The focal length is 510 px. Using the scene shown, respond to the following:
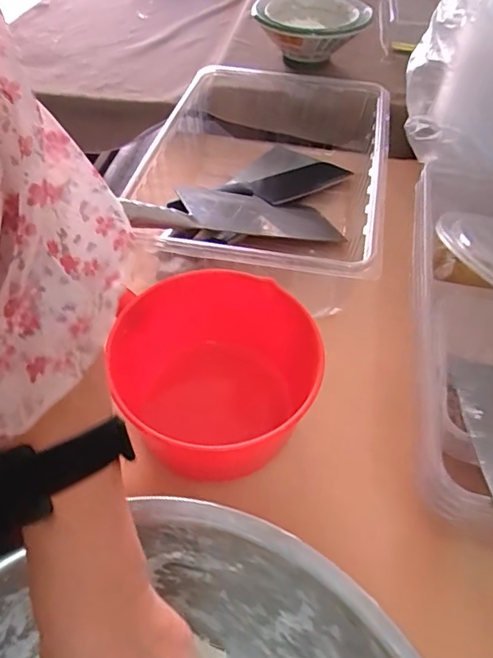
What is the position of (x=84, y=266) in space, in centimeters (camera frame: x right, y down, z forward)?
(-8.3, -3.2, 25.3)

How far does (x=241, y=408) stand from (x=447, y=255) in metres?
0.25

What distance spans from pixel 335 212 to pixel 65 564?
0.57m

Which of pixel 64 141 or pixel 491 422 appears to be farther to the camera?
pixel 491 422

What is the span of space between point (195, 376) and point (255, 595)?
0.23 meters

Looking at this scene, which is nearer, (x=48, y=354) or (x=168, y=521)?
(x=48, y=354)

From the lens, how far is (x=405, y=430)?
520mm

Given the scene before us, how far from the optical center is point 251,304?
489 mm

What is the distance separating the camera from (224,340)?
1.718ft

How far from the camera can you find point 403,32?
837mm

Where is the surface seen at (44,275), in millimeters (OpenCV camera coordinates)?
(-96, -26, 233)

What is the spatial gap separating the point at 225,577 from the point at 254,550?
45 millimetres

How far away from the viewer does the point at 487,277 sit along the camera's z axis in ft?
1.47

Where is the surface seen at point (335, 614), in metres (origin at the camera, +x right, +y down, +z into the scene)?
(0.051, 0.167, 0.329)

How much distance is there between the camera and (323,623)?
34.1 centimetres

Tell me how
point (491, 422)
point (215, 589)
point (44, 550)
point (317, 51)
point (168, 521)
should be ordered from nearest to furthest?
point (44, 550) → point (168, 521) → point (215, 589) → point (491, 422) → point (317, 51)

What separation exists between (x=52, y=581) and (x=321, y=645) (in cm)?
19.0

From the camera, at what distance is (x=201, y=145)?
769 millimetres

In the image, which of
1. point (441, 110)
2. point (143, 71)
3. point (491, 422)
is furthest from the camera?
point (143, 71)

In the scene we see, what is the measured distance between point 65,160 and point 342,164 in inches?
22.51

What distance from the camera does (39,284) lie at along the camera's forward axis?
23.2 centimetres

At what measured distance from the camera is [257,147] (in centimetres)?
79.0

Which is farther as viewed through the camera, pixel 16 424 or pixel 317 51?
pixel 317 51
